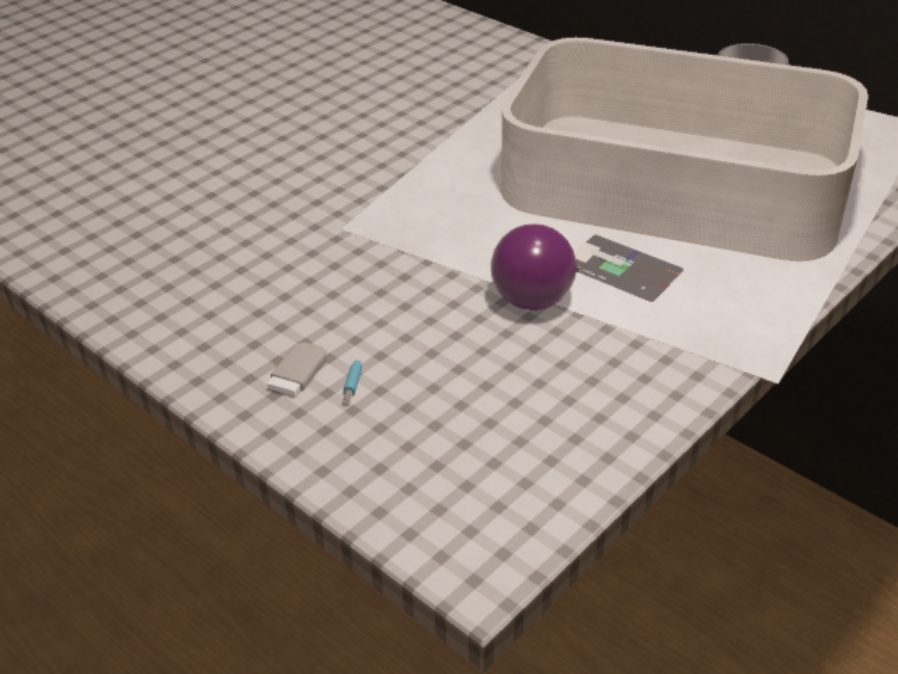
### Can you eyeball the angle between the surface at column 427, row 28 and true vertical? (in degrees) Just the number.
90

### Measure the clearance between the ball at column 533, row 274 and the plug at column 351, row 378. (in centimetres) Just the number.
12

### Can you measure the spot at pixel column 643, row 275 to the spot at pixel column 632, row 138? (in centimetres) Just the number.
21

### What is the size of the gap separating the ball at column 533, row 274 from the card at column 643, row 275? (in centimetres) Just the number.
3

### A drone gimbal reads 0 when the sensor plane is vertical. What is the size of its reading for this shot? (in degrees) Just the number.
40

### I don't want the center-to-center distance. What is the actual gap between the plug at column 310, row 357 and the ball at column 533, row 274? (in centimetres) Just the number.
14

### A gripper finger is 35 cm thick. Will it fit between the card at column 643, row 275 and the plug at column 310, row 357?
Nope.

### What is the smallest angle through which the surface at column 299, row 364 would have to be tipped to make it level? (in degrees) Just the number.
0

